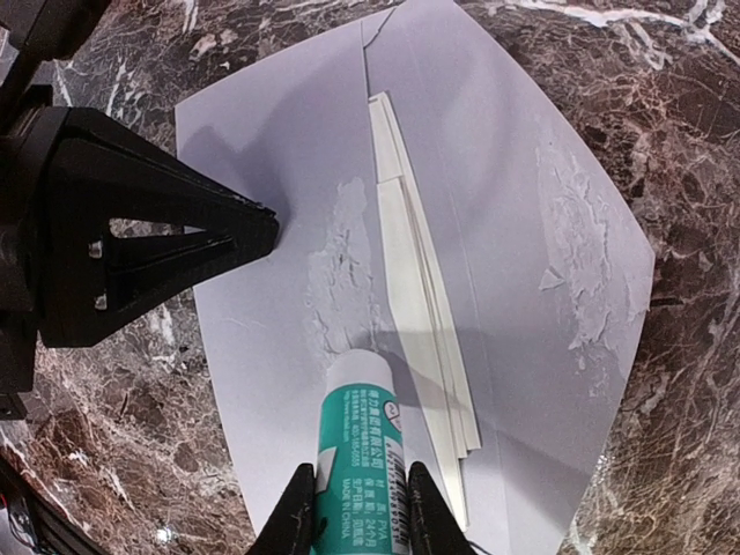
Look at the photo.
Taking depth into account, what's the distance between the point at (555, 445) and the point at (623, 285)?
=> Approx. 2.3 inches.
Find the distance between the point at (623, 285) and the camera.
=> Approx. 4.2 inches.
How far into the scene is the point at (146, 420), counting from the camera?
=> Approx. 6.9 inches.
